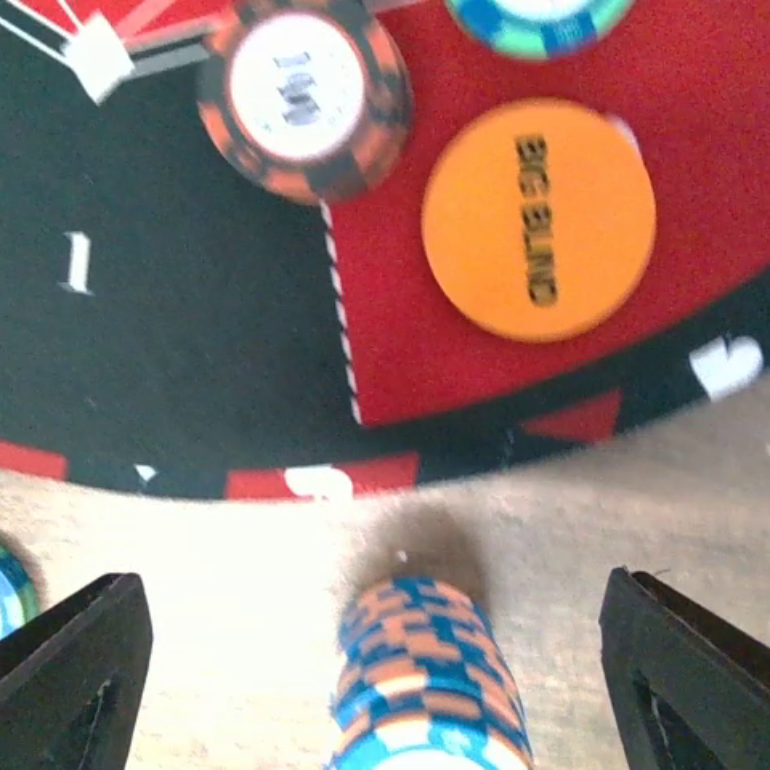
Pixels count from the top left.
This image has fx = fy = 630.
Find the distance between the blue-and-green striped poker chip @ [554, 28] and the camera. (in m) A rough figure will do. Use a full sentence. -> The estimated depth of the blue-and-green striped poker chip @ [554, 28] from the camera is 0.12 m.
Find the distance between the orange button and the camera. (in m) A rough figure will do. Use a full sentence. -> The estimated depth of the orange button from the camera is 0.13 m.
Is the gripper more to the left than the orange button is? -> Yep.
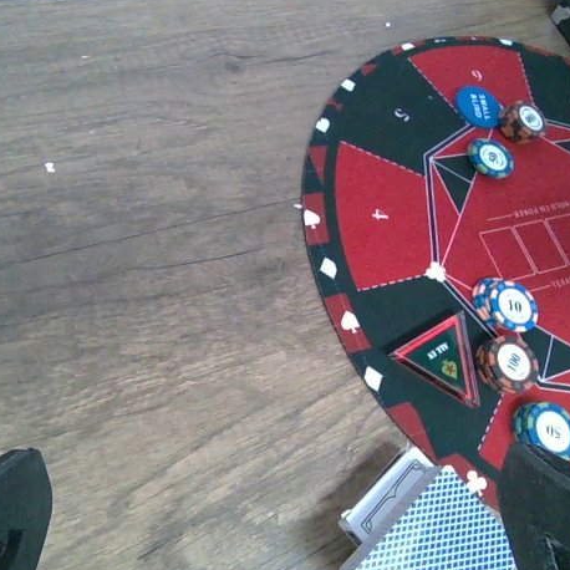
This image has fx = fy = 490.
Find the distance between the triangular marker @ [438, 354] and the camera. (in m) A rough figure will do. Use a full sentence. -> The estimated depth of the triangular marker @ [438, 354] from the camera is 0.34 m.
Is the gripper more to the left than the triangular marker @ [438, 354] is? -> Yep.
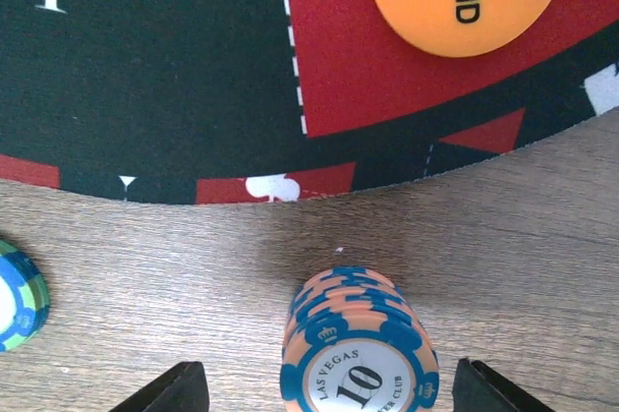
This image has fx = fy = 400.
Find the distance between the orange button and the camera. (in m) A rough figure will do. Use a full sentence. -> The estimated depth of the orange button from the camera is 0.10 m.
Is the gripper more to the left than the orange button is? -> Yep.
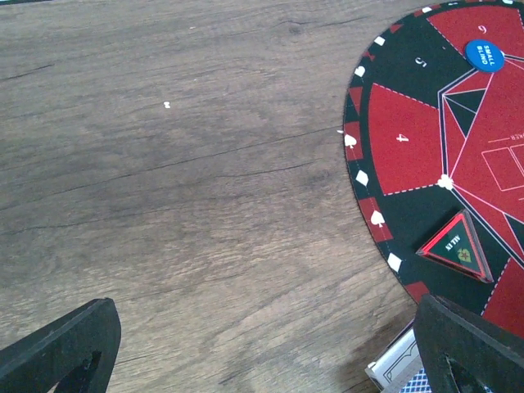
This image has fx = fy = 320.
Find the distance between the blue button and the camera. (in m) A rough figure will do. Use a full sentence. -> The estimated depth of the blue button from the camera is 0.39 m.
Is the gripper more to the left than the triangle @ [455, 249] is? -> Yep.
